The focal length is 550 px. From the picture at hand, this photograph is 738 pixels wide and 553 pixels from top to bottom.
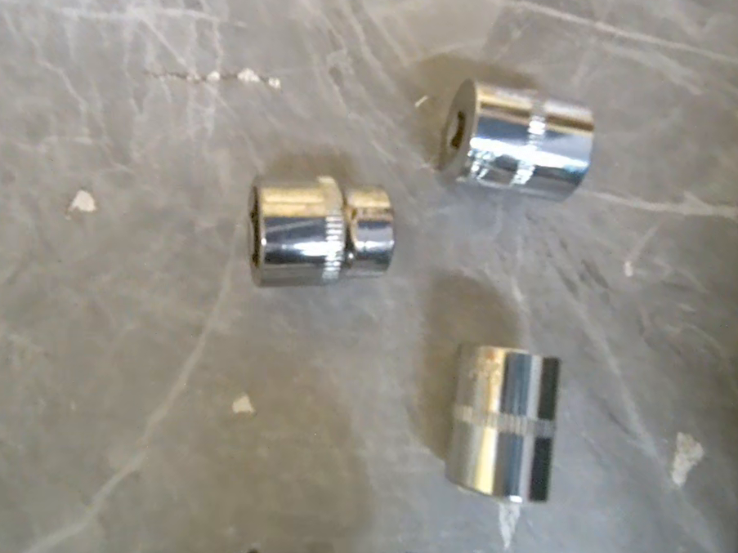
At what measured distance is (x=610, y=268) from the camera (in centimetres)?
13.0

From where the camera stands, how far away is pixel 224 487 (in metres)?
0.11

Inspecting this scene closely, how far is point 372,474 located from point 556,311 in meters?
0.05

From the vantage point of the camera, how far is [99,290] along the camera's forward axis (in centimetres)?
10.4

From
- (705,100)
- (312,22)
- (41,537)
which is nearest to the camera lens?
(41,537)

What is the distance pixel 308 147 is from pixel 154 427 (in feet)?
0.20

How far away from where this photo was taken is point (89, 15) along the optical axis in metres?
0.11

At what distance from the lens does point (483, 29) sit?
0.422ft

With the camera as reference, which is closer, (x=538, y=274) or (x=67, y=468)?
(x=67, y=468)

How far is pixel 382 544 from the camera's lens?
112 mm

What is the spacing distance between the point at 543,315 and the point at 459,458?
0.04m

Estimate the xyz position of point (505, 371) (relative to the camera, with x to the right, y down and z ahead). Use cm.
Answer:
(2.5, 1.7, 10.6)

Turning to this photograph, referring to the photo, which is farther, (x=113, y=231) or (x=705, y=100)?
(x=705, y=100)

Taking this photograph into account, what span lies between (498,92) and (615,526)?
90mm

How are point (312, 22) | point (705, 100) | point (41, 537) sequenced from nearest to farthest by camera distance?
point (41, 537)
point (312, 22)
point (705, 100)

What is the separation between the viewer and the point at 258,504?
0.11 m

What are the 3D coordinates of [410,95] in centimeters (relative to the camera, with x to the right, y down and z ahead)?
(0.9, -3.8, 12.3)

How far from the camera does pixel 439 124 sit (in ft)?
0.41

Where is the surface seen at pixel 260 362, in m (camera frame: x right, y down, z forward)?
(-0.023, 0.016, 0.110)

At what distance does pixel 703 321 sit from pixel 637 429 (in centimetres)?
2.9

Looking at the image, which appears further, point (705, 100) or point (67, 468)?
point (705, 100)

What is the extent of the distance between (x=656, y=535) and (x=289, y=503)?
81 millimetres

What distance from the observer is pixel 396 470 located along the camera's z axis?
0.11m
